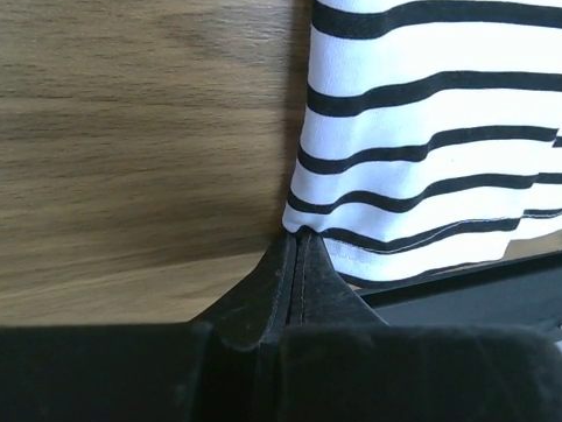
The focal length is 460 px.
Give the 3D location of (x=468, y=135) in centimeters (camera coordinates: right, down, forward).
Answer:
(5.5, -2.2, 12.9)

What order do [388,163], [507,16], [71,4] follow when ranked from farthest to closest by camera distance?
[388,163], [507,16], [71,4]

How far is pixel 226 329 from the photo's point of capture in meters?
0.075

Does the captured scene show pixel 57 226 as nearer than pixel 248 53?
No

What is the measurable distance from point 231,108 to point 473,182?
8.7cm

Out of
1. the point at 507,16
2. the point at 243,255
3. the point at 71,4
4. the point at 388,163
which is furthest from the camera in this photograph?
the point at 243,255

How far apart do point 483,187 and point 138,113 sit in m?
0.112

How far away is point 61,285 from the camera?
134 mm

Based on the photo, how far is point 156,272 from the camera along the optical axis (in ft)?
0.470

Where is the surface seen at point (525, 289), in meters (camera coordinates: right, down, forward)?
(0.144, 0.046, 0.258)

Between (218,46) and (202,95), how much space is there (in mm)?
12

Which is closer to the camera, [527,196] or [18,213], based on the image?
[18,213]

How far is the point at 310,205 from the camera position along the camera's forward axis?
133mm

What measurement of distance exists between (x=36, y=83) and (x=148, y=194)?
0.124ft

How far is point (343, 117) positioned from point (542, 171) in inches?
3.89

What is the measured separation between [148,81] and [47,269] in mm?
64

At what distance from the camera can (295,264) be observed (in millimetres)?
113

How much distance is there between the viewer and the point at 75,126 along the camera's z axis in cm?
9.9

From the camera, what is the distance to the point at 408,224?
14.8 centimetres

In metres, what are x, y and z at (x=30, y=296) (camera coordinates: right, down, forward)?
(-0.070, 0.024, 0.134)

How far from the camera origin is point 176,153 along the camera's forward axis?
112 millimetres

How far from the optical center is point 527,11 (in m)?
0.101

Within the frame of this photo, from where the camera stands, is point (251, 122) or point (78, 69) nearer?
point (78, 69)
